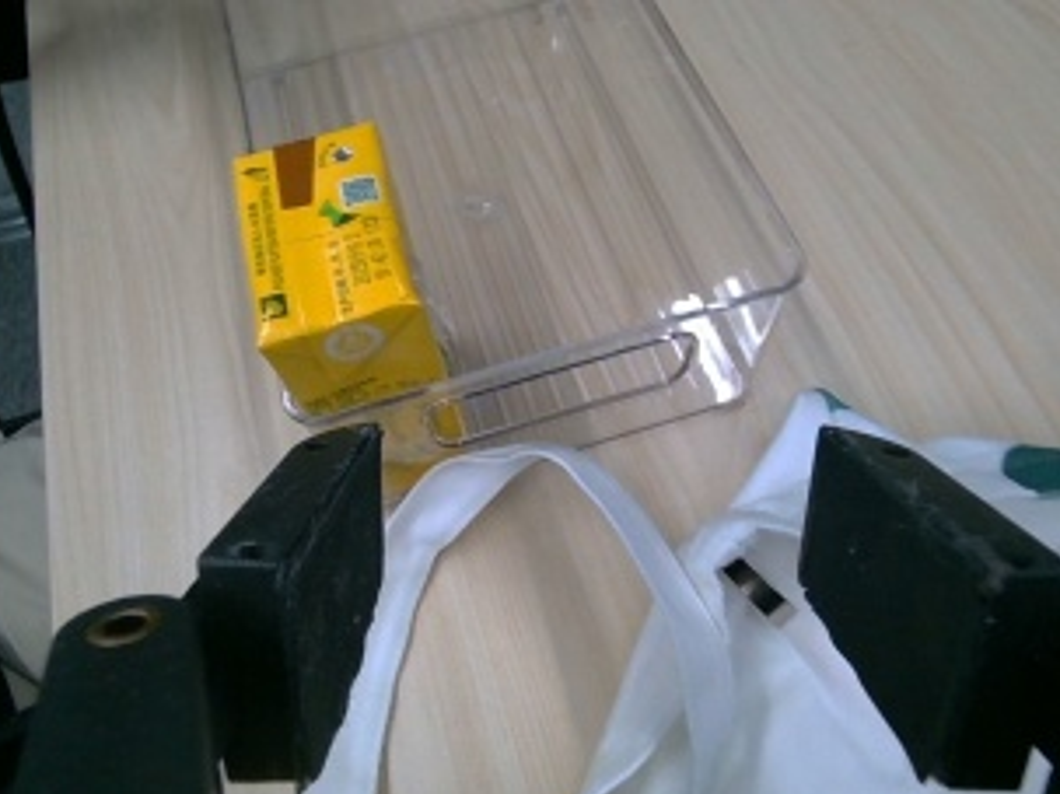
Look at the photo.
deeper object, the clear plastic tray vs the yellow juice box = The clear plastic tray.
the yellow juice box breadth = 0.037 m.
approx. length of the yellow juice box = 0.073 m.
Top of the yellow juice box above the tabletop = 0.116 m.
